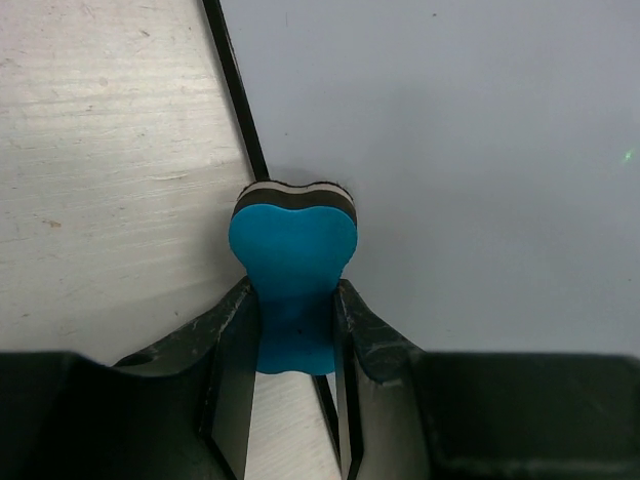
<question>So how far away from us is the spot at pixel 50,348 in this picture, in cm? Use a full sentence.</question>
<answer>The camera sees the spot at pixel 50,348 at a depth of 12.2 cm.</answer>
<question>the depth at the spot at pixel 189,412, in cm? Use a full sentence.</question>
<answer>The photo places the spot at pixel 189,412 at a depth of 6.0 cm.</answer>
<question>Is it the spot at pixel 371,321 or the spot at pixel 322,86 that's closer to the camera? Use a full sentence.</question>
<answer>In the depth comparison of the spot at pixel 371,321 and the spot at pixel 322,86, the closer one is the spot at pixel 371,321.</answer>
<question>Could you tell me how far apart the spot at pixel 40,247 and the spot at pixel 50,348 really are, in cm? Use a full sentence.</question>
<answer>Measured in 3D, the distance from the spot at pixel 40,247 to the spot at pixel 50,348 is 3.2 cm.</answer>
